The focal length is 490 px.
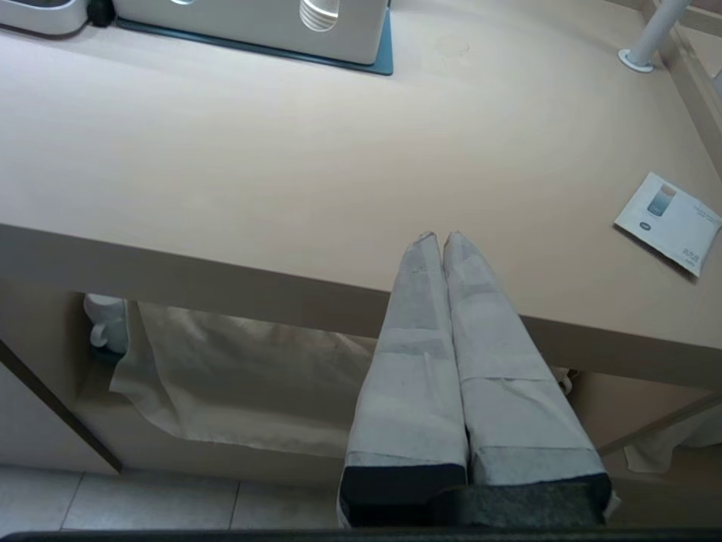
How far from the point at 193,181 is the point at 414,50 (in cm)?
34.8

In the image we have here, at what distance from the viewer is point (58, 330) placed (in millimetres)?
686

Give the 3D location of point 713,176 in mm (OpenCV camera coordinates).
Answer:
(446, -120, 583)

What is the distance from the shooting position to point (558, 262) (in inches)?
17.84

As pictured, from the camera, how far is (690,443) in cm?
88.6

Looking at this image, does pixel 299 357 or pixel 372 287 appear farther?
pixel 299 357

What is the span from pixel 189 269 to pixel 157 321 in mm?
373

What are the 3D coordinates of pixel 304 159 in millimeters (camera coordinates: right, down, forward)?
(-53, -105, 472)

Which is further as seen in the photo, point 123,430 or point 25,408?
point 123,430

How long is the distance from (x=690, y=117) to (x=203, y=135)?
2.126 feet

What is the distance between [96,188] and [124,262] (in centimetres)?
6.5

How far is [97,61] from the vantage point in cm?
50.0

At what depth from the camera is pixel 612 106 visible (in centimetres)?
63.4

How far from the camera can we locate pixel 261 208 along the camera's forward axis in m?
0.429

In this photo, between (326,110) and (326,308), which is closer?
(326,308)

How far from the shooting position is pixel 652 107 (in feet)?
2.139

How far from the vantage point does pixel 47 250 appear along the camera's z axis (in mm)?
405

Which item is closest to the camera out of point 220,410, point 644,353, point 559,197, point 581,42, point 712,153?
point 644,353

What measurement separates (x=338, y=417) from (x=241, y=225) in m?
0.505

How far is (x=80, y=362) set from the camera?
2.535 feet

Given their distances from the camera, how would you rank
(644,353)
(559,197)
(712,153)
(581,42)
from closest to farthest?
(644,353), (559,197), (712,153), (581,42)

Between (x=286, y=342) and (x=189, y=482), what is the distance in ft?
1.865

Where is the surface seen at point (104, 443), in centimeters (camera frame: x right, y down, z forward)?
(-47.3, 32.0, 93.0)
